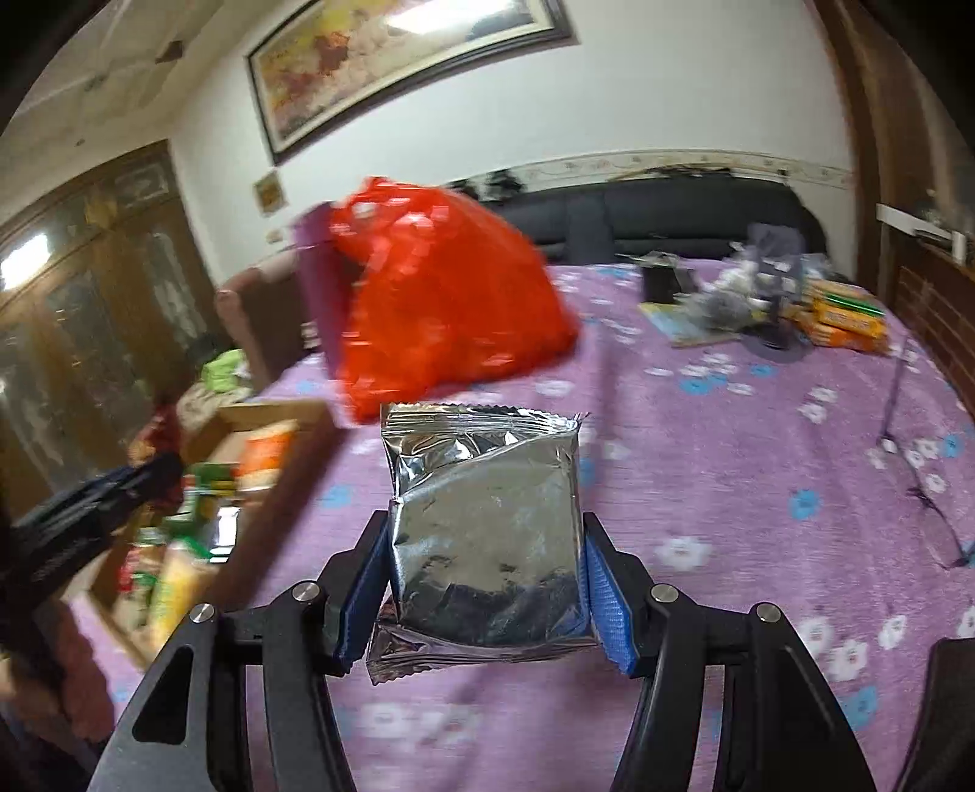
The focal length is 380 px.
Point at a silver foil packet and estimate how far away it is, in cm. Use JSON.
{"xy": [488, 530], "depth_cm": 10.3}
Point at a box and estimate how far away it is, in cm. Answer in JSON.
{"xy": [287, 421], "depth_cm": 36.4}
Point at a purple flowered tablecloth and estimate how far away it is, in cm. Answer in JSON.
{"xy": [732, 457], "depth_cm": 21.2}
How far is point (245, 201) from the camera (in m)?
1.998
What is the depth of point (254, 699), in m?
0.147
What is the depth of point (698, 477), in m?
0.211
